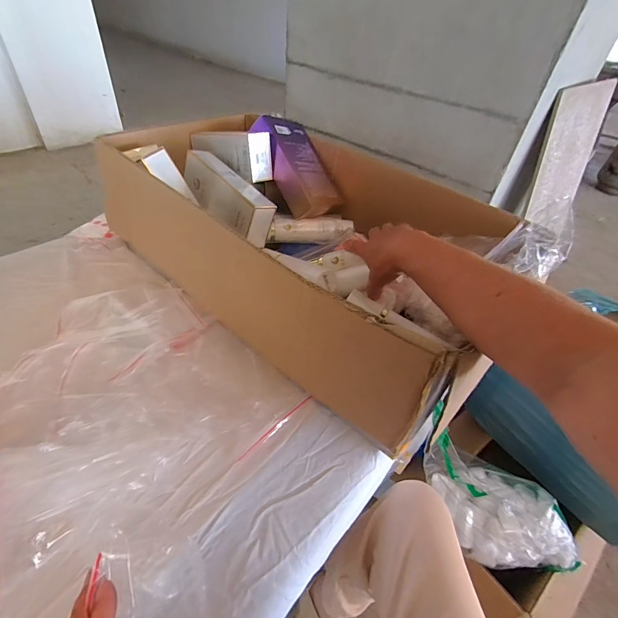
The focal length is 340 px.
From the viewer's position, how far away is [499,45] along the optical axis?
610 mm

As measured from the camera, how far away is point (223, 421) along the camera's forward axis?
16.82 inches

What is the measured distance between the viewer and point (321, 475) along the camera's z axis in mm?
431

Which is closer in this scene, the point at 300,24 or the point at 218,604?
the point at 218,604

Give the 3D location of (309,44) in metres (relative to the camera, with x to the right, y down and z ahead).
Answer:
(0.002, -0.636, 0.822)

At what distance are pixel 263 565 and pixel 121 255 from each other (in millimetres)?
599

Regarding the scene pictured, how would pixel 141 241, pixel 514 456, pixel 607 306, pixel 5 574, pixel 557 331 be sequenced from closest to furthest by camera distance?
pixel 557 331
pixel 5 574
pixel 141 241
pixel 607 306
pixel 514 456

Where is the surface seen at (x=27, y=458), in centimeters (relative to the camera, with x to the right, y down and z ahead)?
(-33.2, 17.7, 40.4)

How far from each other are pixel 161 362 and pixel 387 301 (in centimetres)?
34.0

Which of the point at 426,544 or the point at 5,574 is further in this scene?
the point at 426,544

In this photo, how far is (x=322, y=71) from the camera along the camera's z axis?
84.6 centimetres

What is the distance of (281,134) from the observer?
630 mm

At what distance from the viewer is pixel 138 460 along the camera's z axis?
0.409 metres

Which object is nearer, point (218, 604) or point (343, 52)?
point (218, 604)

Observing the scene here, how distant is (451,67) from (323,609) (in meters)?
1.162

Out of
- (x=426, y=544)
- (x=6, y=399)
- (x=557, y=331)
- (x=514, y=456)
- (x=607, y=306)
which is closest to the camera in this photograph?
(x=557, y=331)

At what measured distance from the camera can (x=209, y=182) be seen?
1.961 ft

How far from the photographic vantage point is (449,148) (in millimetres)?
719

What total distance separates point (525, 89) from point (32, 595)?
0.954 metres

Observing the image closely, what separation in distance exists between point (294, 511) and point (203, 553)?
0.104 m

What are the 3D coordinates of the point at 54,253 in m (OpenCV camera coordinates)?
(-0.531, -0.116, 0.715)

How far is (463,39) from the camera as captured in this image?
2.087 ft

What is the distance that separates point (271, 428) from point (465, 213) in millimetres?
457
